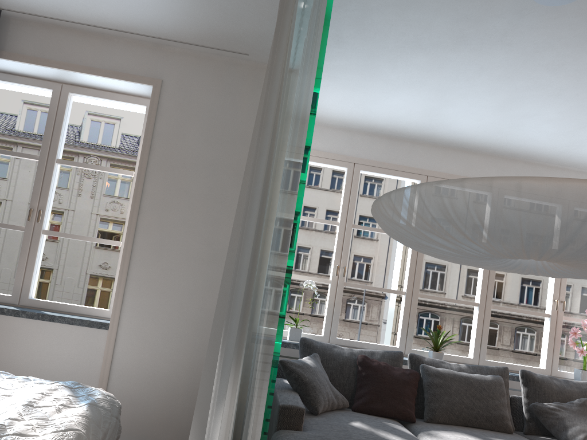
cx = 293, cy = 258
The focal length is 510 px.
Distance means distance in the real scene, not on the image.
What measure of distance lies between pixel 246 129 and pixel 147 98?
0.84m

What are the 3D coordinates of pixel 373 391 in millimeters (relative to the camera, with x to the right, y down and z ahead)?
(571, 954, 3620)

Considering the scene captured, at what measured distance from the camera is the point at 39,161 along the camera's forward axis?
3.69m

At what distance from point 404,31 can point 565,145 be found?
2143 millimetres

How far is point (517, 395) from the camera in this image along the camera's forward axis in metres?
4.27

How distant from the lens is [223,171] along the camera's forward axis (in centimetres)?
356

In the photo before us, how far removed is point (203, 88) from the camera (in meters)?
3.60

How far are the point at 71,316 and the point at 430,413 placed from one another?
2.60m

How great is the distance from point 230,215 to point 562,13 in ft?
7.41

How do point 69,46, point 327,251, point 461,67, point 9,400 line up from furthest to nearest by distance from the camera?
point 327,251, point 69,46, point 461,67, point 9,400

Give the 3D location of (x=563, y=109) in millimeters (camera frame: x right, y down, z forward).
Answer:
(1940, -1065, 3638)

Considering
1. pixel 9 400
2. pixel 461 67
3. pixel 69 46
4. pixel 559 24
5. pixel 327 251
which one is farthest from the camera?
pixel 327 251

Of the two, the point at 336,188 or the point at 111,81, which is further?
the point at 336,188

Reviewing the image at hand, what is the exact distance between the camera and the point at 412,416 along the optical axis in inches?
140

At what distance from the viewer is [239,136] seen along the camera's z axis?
359 cm

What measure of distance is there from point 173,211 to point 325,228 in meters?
57.5

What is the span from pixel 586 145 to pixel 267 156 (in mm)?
3532

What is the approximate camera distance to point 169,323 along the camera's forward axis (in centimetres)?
345

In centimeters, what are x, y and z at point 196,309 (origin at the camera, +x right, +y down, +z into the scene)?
(-66, 35, 348)

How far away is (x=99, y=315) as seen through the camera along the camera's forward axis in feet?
12.0

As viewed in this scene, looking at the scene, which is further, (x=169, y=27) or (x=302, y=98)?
(x=169, y=27)

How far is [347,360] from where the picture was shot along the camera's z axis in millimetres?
3818

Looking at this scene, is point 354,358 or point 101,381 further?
point 354,358
